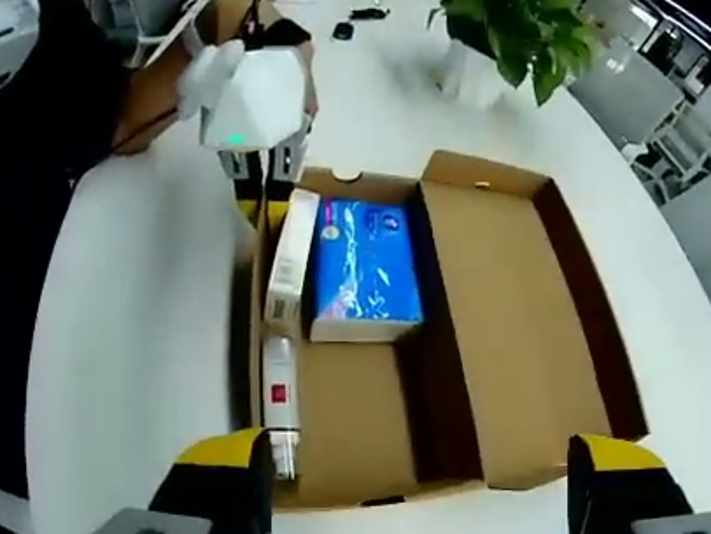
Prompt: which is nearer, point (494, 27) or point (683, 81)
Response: point (494, 27)

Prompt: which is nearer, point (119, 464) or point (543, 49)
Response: point (119, 464)

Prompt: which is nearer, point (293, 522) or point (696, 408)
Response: point (293, 522)

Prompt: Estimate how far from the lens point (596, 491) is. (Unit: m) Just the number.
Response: 0.060

